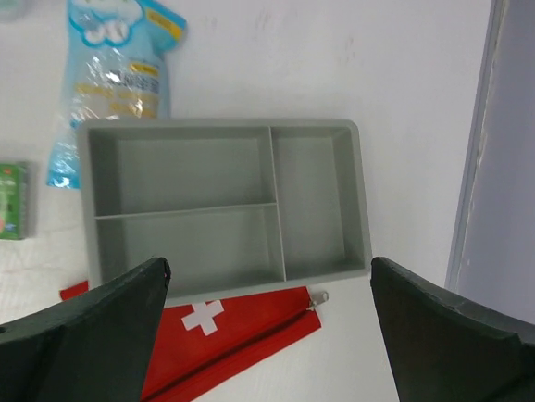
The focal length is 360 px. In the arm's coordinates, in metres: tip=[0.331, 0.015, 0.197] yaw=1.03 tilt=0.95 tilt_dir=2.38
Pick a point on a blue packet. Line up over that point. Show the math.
Blue packet: at (116, 79)
Going straight down, the gripper lands at: (210, 247)
Offset right in the picture: about -0.079 m
Offset up in the picture: about 0.138 m
Picture right, in the arm's axes = (cos(yaw), sin(yaw)) = (cos(1.03), sin(1.03)) = (0.515, 0.857)
Picture up, in the arm's axes = (-sin(yaw), cos(yaw)) = (-0.857, 0.515)
Move = offset right * picture right + offset up * picture up = -0.079 * (0.515, 0.857) + 0.138 * (-0.857, 0.515) = (-0.159, 0.003) m
Goal = tip + move = (0.331, 0.015) + (-0.159, 0.003) = (0.172, 0.018) m
Distance to move = sqrt((-0.159)^2 + 0.003^2) = 0.159 m
Lined up before moving (within 0.02 m)? 0.159 >= 0.02, so no
